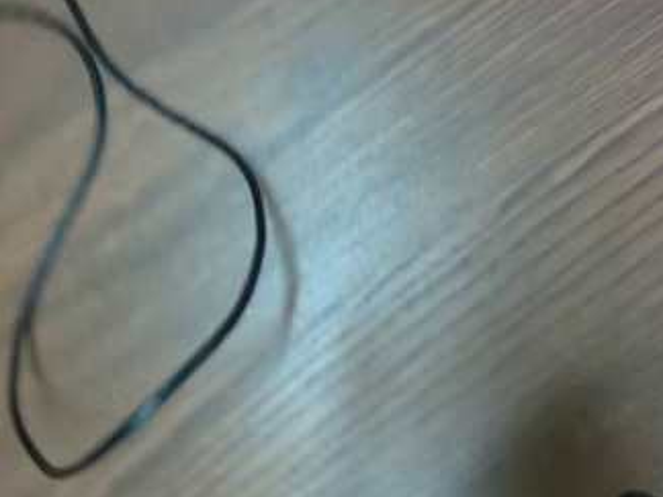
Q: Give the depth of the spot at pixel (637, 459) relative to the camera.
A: approximately 32.6 cm
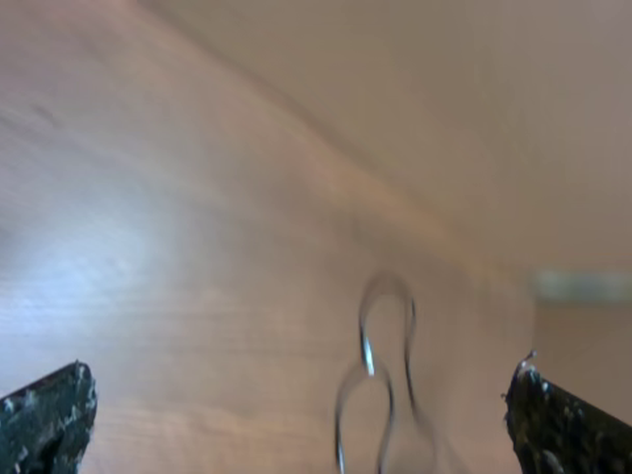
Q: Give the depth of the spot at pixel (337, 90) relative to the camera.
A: approximately 50.2 cm
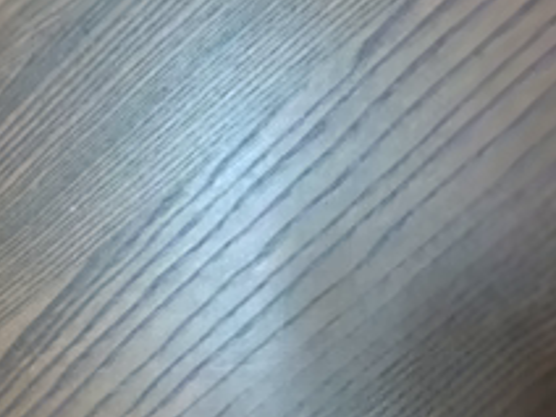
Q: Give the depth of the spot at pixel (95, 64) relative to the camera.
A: approximately 37.2 cm
